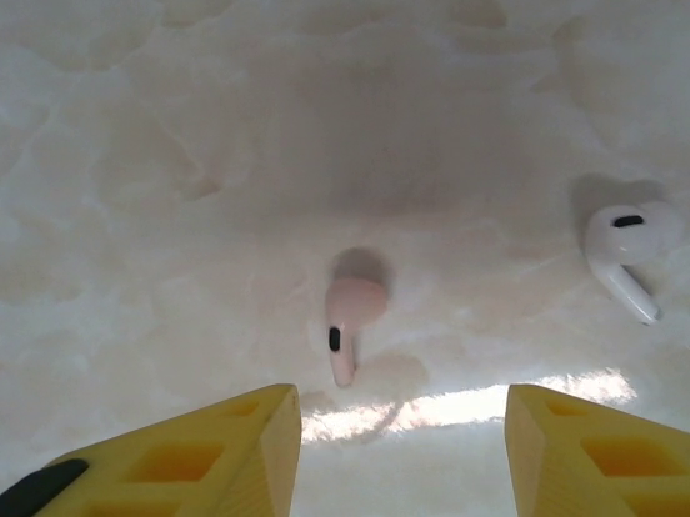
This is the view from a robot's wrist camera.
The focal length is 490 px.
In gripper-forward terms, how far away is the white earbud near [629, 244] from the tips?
3.2 centimeters in the pointing direction.

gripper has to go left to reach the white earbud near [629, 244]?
No.

